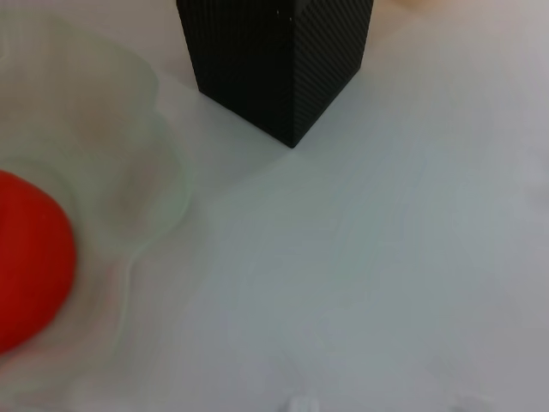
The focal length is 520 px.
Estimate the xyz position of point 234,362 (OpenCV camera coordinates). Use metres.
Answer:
(-0.016, 0.074, 0.251)

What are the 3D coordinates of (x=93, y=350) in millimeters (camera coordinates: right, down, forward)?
(-85, 69, 256)

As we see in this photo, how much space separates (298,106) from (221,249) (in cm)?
8.4

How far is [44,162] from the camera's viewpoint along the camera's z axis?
299 mm

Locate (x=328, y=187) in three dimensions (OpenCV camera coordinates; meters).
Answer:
(0.033, -0.011, 0.287)

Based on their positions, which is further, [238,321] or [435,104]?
[435,104]

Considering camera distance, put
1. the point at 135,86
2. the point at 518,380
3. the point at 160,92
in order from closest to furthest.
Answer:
the point at 518,380 → the point at 135,86 → the point at 160,92

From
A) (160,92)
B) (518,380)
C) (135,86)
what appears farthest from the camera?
(160,92)

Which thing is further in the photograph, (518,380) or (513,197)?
(513,197)

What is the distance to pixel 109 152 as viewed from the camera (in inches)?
11.84

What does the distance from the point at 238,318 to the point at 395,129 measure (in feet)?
0.456

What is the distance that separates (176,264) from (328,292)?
0.080 metres

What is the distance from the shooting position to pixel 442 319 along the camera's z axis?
0.256 m

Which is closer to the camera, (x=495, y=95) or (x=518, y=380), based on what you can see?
(x=518, y=380)

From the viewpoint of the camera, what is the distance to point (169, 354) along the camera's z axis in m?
0.254

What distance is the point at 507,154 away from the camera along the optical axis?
0.956 ft

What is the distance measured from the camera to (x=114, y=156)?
29.9 cm

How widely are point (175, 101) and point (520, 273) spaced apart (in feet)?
0.694

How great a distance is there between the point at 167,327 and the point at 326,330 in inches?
3.08

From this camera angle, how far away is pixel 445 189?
284 millimetres

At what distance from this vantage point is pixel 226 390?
246mm

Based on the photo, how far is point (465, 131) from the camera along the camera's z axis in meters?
0.298

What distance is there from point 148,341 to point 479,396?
0.516 feet
